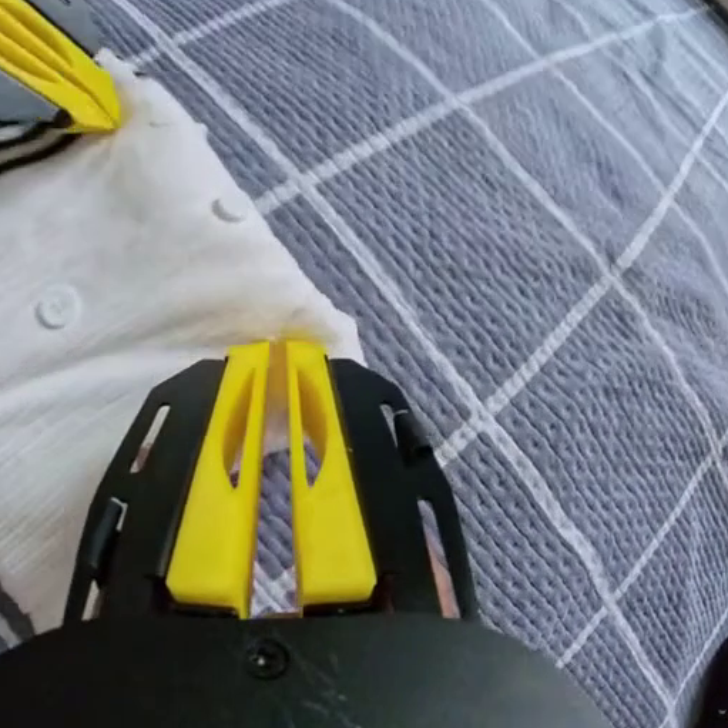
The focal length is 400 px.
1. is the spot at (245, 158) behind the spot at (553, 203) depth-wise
No.
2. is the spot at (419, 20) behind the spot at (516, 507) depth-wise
Yes.
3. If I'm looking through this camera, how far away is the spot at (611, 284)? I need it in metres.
Approximately 0.267 m.
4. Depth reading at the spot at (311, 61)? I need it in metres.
Approximately 0.246 m.
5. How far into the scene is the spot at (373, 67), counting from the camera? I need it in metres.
Approximately 0.254 m.
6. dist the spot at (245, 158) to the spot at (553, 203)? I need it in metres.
Approximately 0.222 m.
